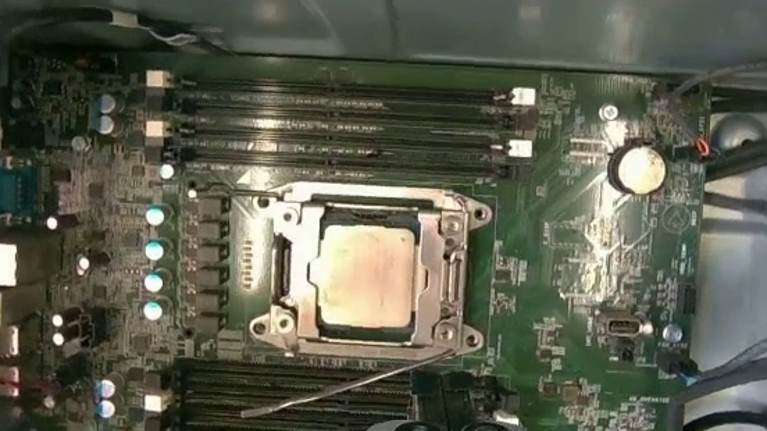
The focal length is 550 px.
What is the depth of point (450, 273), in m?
0.23
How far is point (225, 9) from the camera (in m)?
0.17
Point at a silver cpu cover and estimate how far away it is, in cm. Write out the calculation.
Position in the image: (371, 259)
Edge pixels: (275, 265), (466, 277)
Size in pixels = √((466 − 275)² + (277 − 265)²) = 191 px
Real size ≈ 8.2 cm
Depth = focal length × real size ÷ size in pixels = 550 × 8.2 ÷ 191 = 23.6 cm
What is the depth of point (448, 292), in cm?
23.5
